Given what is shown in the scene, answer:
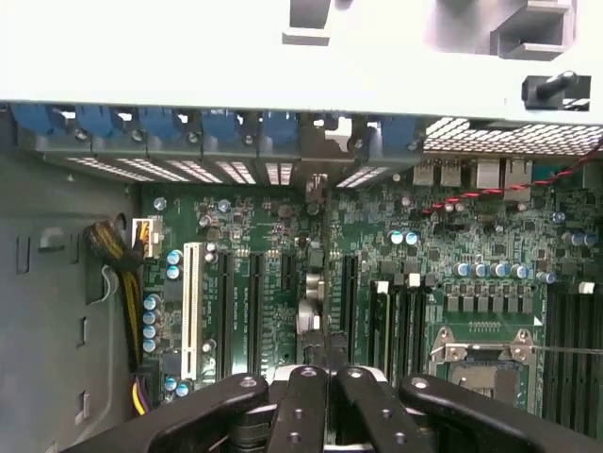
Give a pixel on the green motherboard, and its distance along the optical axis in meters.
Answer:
(424, 236), 0.250 meters

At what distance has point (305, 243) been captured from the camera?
0.246 metres

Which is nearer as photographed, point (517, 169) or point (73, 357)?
point (73, 357)

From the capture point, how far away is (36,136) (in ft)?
0.433

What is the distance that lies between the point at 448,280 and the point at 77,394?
0.227 metres

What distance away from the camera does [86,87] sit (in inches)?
3.67

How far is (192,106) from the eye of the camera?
0.096 meters

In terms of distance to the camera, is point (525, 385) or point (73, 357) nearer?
point (73, 357)

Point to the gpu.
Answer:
[319,283]

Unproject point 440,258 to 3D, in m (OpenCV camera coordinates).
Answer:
(0.095, 0.018, 0.250)

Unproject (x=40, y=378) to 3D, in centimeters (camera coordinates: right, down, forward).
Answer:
(-10.9, 6.2, 15.4)

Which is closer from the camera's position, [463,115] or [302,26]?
[463,115]

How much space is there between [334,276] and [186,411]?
0.168 metres

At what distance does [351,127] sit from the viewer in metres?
0.138

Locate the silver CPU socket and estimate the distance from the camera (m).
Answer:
(481, 354), 0.251 m

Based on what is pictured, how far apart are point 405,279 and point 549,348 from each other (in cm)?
10.9

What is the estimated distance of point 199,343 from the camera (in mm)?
236

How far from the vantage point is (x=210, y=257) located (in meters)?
0.238

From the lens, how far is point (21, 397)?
0.143m

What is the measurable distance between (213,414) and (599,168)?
0.263 m
